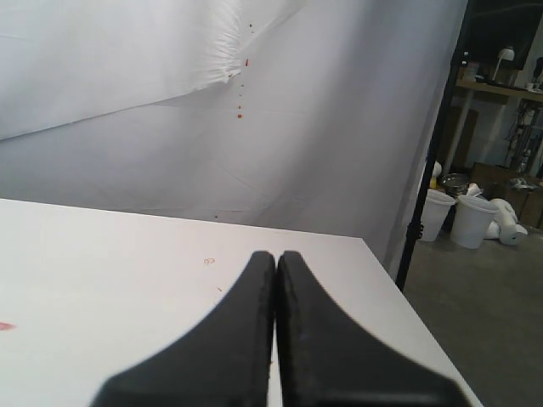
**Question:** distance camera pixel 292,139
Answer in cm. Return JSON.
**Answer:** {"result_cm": 102.9}

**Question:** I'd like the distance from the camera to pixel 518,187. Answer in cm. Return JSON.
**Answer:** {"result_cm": 347.7}

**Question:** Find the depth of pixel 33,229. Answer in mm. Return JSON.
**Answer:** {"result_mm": 595}

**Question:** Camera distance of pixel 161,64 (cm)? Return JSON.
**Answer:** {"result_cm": 89.8}

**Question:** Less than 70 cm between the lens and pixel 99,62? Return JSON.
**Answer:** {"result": false}

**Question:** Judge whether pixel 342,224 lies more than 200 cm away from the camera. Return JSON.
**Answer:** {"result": false}

